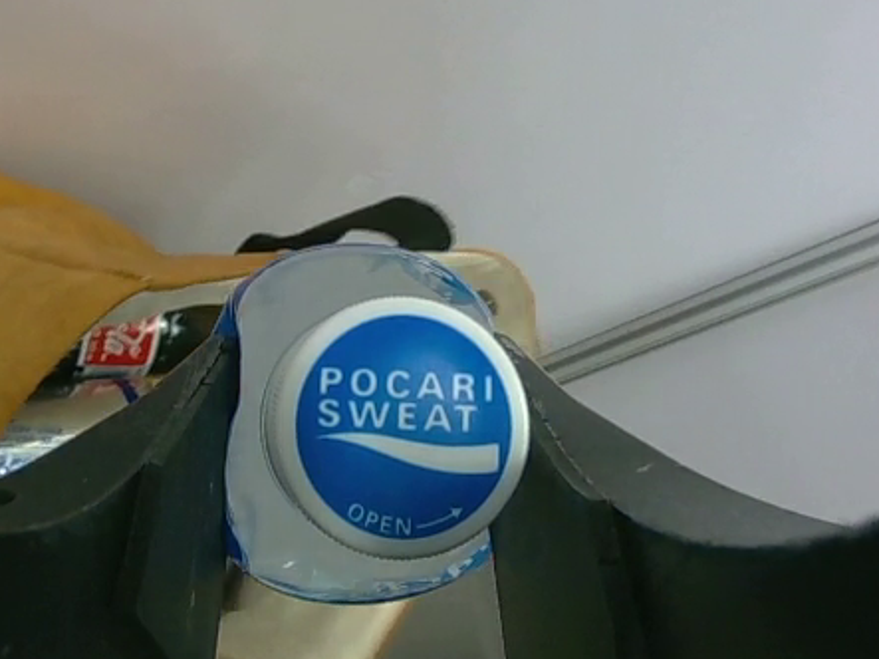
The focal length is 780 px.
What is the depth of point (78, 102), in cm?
40.5
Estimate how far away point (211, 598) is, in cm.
11.3
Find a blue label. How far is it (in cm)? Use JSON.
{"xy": [405, 425], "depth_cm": 10.1}
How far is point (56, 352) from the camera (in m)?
0.179
